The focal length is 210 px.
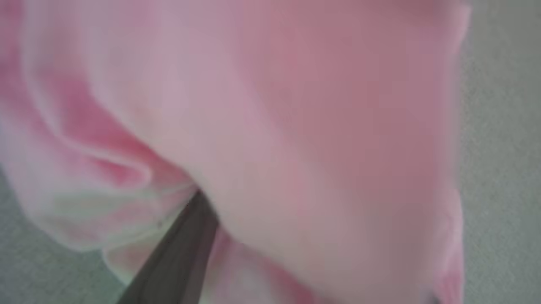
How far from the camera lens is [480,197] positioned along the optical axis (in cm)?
11.0

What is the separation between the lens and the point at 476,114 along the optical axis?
0.111 metres

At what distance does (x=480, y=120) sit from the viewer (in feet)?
0.364

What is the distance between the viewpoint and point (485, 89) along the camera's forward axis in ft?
0.369

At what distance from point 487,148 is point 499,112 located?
2.4 cm

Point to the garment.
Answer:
[296,127]

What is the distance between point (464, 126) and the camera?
0.112 metres

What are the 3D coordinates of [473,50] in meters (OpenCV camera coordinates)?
(0.117, -0.053, 0.112)

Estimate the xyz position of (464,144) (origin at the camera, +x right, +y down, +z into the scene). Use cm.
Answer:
(10.9, 0.1, 11.1)

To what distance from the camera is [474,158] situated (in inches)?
4.31

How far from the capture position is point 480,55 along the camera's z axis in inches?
4.45

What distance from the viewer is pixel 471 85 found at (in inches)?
4.36
